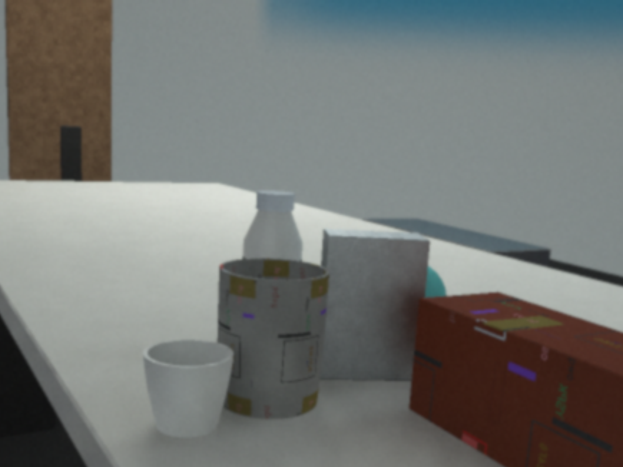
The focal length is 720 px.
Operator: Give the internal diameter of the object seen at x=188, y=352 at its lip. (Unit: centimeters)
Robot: approx. 4.7 centimetres
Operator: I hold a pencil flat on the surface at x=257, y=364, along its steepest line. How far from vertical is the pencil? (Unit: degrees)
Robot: approx. 2 degrees
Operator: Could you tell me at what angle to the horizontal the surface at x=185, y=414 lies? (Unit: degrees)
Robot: approx. 77 degrees
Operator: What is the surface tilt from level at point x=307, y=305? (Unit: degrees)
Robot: approx. 90 degrees
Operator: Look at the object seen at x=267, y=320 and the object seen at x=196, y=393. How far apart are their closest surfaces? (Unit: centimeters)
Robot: approx. 0.5 centimetres
